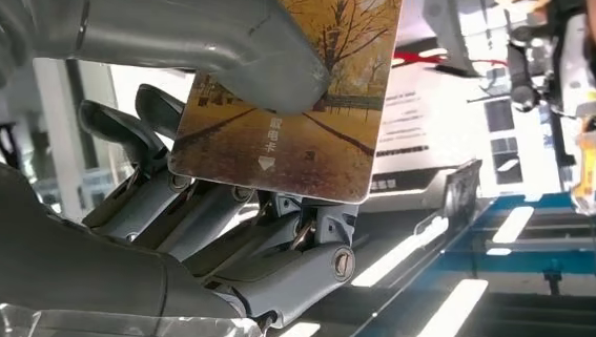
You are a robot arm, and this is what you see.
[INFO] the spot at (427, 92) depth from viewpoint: 616.9 centimeters
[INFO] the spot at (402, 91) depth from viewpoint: 630.3 centimeters
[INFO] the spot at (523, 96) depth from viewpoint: 182.3 centimeters
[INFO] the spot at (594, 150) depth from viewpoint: 157.2 centimeters
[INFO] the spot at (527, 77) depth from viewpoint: 183.1 centimeters
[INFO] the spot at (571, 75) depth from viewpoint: 166.0 centimeters
